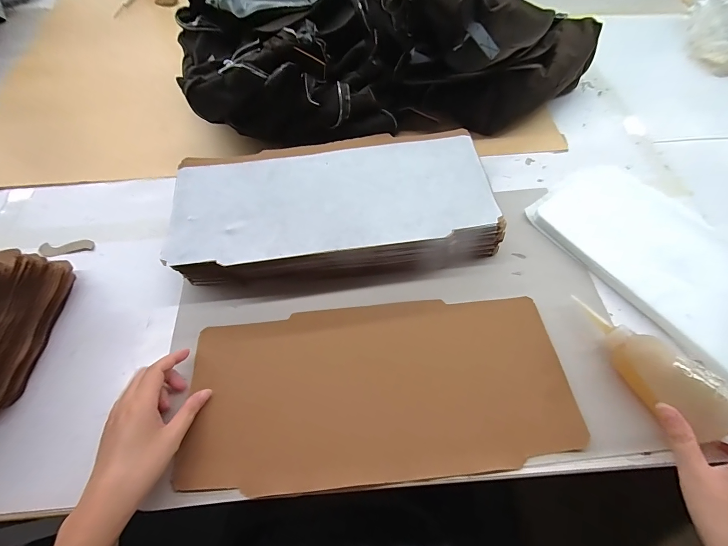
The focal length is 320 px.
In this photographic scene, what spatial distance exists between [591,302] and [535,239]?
0.11 meters

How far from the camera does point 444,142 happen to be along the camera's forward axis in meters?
0.47

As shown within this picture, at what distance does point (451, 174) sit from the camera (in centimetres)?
43.6

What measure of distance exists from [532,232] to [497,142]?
0.646ft

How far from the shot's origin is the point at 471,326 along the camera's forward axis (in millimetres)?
395

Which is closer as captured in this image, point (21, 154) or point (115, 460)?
point (115, 460)

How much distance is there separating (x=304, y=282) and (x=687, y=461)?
16.81 inches

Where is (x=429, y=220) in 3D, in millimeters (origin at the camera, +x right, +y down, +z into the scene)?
(84, -67, 406)

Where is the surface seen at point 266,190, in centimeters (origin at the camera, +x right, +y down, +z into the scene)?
(-13.6, -11.6, 44.4)

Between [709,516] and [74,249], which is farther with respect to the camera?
[74,249]

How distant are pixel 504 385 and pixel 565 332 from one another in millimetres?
102

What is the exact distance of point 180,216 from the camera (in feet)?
1.38

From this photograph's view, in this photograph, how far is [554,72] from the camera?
504 millimetres

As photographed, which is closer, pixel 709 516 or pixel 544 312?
pixel 709 516

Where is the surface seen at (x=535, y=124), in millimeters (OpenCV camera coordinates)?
(308, -266, 569)

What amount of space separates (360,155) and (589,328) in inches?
14.50

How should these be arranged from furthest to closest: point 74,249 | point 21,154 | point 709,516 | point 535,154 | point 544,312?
point 21,154 → point 535,154 → point 74,249 → point 544,312 → point 709,516

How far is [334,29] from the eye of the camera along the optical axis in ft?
1.67

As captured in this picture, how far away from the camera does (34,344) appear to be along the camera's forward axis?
0.37 metres

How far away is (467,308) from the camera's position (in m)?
0.41

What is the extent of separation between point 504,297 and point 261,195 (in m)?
0.35

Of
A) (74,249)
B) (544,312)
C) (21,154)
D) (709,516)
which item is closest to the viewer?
(709,516)

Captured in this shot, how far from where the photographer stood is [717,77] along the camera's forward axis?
61.1cm
